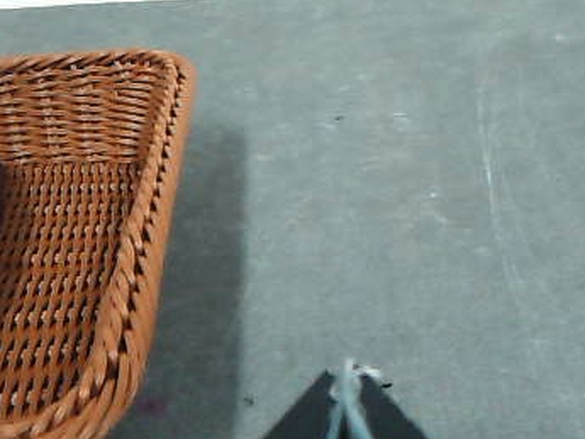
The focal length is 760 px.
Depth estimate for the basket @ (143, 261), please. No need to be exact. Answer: 27 centimeters
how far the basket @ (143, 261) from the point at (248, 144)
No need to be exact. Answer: 21 centimeters
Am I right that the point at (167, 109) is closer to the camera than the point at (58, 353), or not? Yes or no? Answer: No
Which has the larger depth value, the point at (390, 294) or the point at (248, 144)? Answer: The point at (248, 144)
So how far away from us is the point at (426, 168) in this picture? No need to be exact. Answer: 43 centimeters
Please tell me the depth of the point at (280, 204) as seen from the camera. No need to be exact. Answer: 41 centimeters
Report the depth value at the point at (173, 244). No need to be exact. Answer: 38 centimeters
